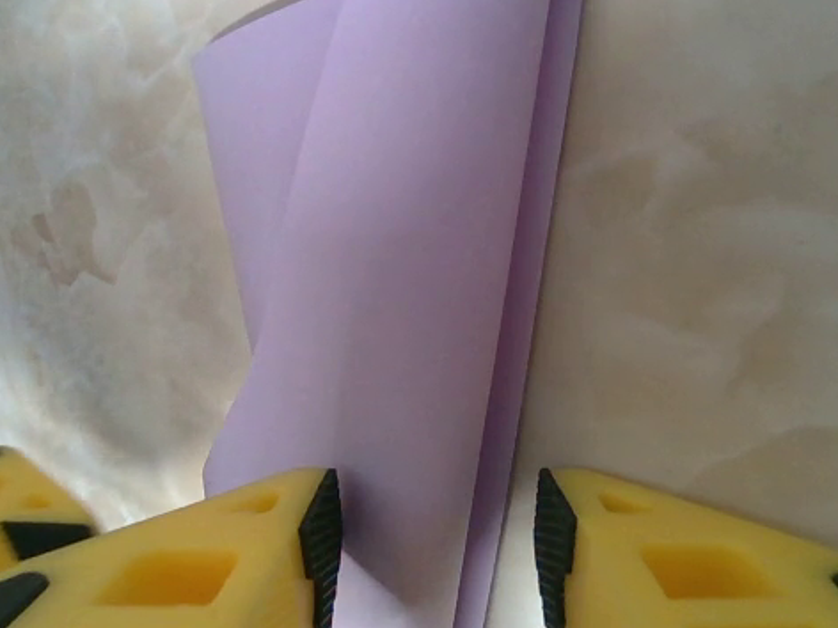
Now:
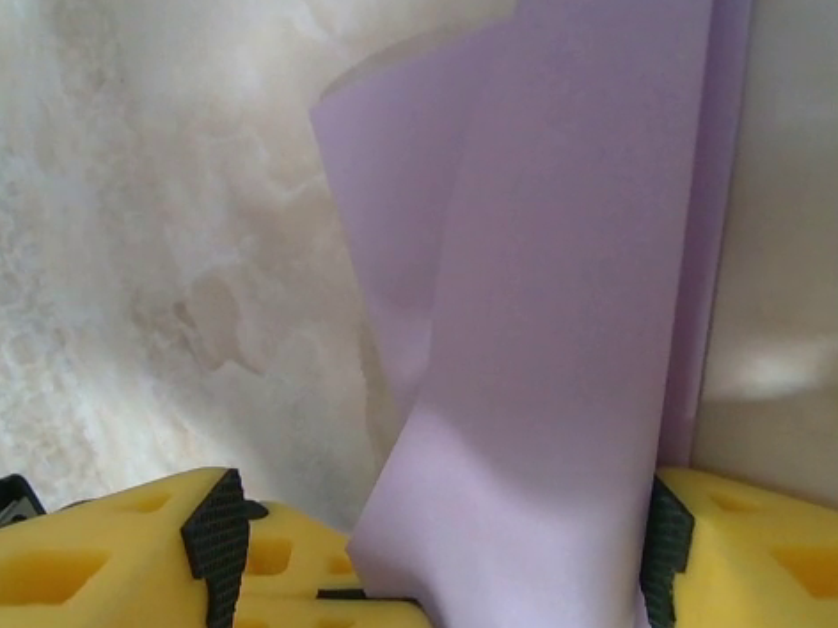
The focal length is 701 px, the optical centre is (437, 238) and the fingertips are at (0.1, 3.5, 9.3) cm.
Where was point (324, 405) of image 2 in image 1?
[170, 306]
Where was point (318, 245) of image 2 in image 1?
[171, 132]
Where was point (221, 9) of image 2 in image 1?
out of view
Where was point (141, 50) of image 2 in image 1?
out of view
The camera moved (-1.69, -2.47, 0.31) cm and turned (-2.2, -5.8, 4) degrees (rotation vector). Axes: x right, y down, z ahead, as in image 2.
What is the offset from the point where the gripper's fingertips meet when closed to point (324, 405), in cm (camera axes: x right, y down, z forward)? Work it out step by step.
In image 1: (170, 306)
Lens distortion: small
With the camera's turn undone = (170, 306) rotated by (2.2, 5.8, -4) degrees = (253, 293)
Shift in y = 293 - 405 = -112 px
Pixels from centre = 293 - 238 = 55 px
Depth = (focal length * move down - pixels from centre * move ahead) / shift = (701 * (-2.47) - 55 * 0.31) / (-112) = (-1731.47 - 17.05) / (-112) = -1748.52 / (-112) = 15.6 cm
Right of the camera = (x - centre x) * depth / focal length = (324 - 437) * 15.6 / 701 = -2.5 cm
Down from the camera = (y - centre y) * depth / focal length = (405 - 238) * 15.6 / 701 = 3.7 cm
Offset = (right, down, depth) - fingertips = (-2.5, 3.7, 15.6) - (0.1, 3.5, 9.3) = (-2.6, 0.2, 6.3) cm
Between the fingers? no
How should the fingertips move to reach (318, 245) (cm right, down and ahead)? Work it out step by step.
In image 1: (171, 132)
Lens distortion: small
With the camera's turn undone = (171, 132) rotated by (2.2, 5.8, -4) degrees = (241, 124)
Shift in y = 124 - 245 = -121 px
Pixels from centre = 124 - 238 = -114 px
Depth = (focal length * move down - pixels from centre * move ahead) / shift = (701 * (-2.47) - (-114) * 0.31) / (-121) = (-1731.47 - (-35.34)) / (-121) = -1696.13 / (-121) = 14.0 cm
Right of the camera = (x - centre x) * depth / focal length = (318 - 437) * 14.0 / 701 = -2.4 cm
Down from the camera = (y - centre y) * depth / focal length = (245 - 238) * 14.0 / 701 = 0.1 cm
Offset = (right, down, depth) - fingertips = (-2.4, 0.1, 14.0) - (0.1, 3.5, 9.3) = (-2.5, -3.4, 4.7) cm
Between the fingers? no
